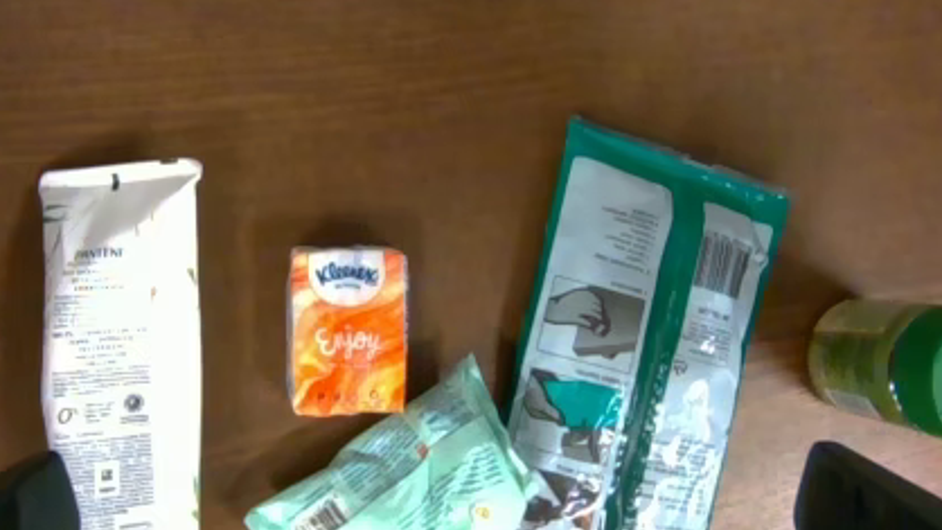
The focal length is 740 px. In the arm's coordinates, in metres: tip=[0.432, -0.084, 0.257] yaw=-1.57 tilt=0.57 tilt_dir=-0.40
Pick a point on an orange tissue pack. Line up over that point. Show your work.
Orange tissue pack: at (345, 280)
Spot straight below the gripper: (306, 338)
Gap right in the picture ≈ 0.018 m
Gap up in the picture ≈ 0.026 m
Picture right, in the arm's axes = (cos(yaw), sin(yaw)) = (cos(-1.57), sin(-1.57)) = (0.001, -1.000)
Picture up, in the arm's axes = (-sin(yaw), cos(yaw)) = (1.000, 0.001)
Move = gap right · picture right + gap up · picture up = 0.018 · (0.001, -1.000) + 0.026 · (1.000, 0.001) = (0.026, -0.018) m
Goal = tip + move = (0.432, -0.084) + (0.026, -0.018) = (0.458, -0.102) m
Length of the move = √(0.026² + (-0.018)²) = 0.032 m
Lined up before moving (within 0.02 m)? 0.032 ≥ 0.02, so no
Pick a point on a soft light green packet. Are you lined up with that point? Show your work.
Soft light green packet: at (422, 490)
Spot straight below the gripper: (306, 338)
Gap right in the picture ≈ 0.053 m
Gap up in the picture ≈ -0.068 m
Picture right, in the arm's axes = (cos(yaw), sin(yaw)) = (cos(-1.57), sin(-1.57)) = (0.001, -1.000)
Picture up, in the arm's axes = (-sin(yaw), cos(yaw)) = (1.000, 0.001)
Move = gap right · picture right + gap up · picture up = 0.053 · (0.001, -1.000) + (-0.068) · (1.000, 0.001) = (-0.068, -0.053) m
Goal = tip + move = (0.432, -0.084) + (-0.068, -0.053) = (0.364, -0.137) m
Length of the move = √((-0.068)² + (-0.053)²) = 0.086 m
Lined up (within 0.02 m)? 0.086 ≥ 0.02, so no
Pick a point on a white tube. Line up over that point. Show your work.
White tube: at (120, 213)
Spot straight below the gripper: (306, 338)
Gap right in the picture ≈ -0.079 m
Gap up in the picture ≈ 0.054 m
Picture right, in the arm's axes = (cos(yaw), sin(yaw)) = (cos(-1.57), sin(-1.57)) = (0.001, -1.000)
Picture up, in the arm's axes = (-sin(yaw), cos(yaw)) = (1.000, 0.001)
Move = gap right · picture right + gap up · picture up = -0.079 · (0.001, -1.000) + 0.054 · (1.000, 0.001) = (0.054, 0.079) m
Goal = tip + move = (0.432, -0.084) + (0.054, 0.079) = (0.486, -0.005) m
Length of the move = √(0.054² + 0.079²) = 0.096 m
Lined up before moving (within 0.02 m)? 0.096 ≥ 0.02, so no
